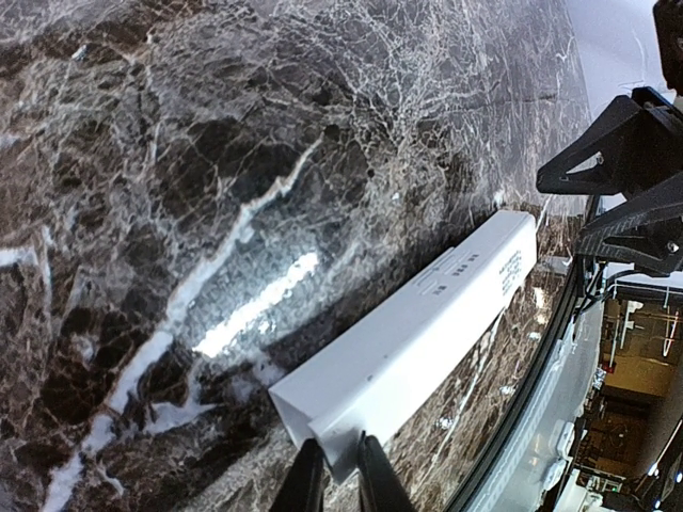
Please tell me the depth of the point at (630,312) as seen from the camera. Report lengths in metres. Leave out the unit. 3.167
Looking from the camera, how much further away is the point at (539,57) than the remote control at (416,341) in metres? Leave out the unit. 0.149
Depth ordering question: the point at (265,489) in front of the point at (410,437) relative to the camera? yes
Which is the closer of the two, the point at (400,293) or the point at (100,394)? point at (100,394)
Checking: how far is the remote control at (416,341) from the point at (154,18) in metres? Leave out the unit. 0.113
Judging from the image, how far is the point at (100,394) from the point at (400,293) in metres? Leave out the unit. 0.099
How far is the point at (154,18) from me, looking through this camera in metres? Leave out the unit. 0.067
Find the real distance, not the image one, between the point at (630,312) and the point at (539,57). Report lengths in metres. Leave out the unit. 4.392
